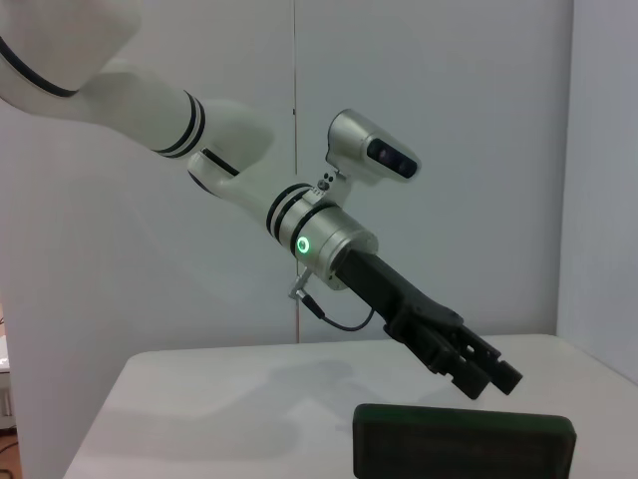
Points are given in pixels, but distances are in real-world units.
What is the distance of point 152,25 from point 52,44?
0.38 m

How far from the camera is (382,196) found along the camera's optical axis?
79.5 cm

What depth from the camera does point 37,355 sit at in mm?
789

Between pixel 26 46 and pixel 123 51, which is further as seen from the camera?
pixel 123 51

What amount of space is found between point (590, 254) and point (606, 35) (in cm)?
26.1

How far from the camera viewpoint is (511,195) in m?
0.82

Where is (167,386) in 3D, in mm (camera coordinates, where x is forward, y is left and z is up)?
(689, 179, -165)

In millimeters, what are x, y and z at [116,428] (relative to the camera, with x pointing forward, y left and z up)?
(596, 205, -183)

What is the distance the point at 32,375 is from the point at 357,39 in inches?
23.59

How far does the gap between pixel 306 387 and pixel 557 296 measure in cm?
39.3

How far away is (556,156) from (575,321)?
0.726ft

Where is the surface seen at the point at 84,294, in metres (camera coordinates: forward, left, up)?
(0.777, 0.309, -0.068)

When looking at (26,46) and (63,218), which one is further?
(63,218)

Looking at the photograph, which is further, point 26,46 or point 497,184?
point 497,184

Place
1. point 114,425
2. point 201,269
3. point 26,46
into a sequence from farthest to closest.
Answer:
point 201,269 > point 114,425 > point 26,46

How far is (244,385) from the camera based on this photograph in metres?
0.69

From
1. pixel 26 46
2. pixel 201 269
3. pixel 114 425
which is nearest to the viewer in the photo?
pixel 26 46

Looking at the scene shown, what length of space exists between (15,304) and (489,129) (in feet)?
2.13

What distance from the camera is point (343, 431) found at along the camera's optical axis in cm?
59.8

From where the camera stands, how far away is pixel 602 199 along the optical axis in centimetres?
72.9

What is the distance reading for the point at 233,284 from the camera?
79.6 cm

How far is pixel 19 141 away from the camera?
2.394 ft

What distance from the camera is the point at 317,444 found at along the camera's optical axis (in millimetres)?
575
